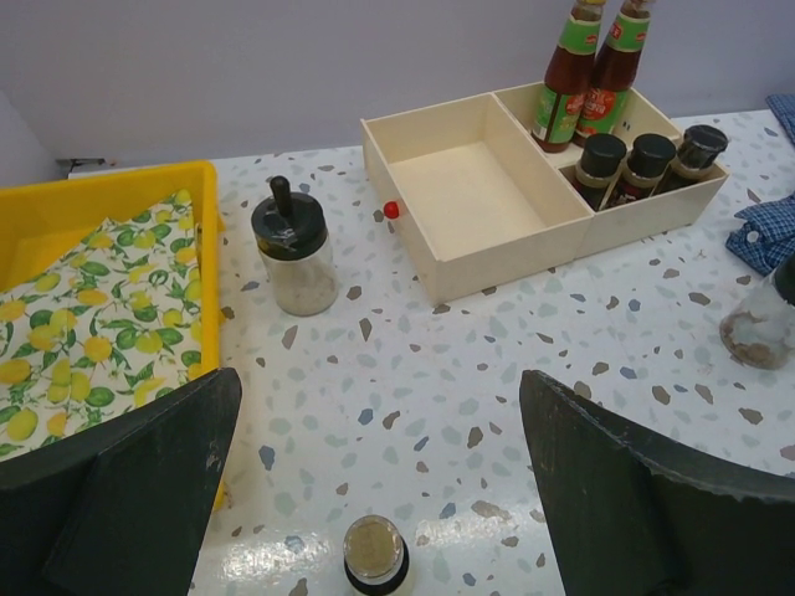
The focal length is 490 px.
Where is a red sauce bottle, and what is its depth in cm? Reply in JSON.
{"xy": [567, 80], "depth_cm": 54.8}
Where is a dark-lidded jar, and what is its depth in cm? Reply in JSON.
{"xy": [704, 142], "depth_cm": 47.5}
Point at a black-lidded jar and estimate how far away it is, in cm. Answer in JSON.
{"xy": [598, 167], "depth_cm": 47.3}
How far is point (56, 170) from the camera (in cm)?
63.9
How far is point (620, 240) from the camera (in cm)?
52.9
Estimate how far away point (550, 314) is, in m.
0.489
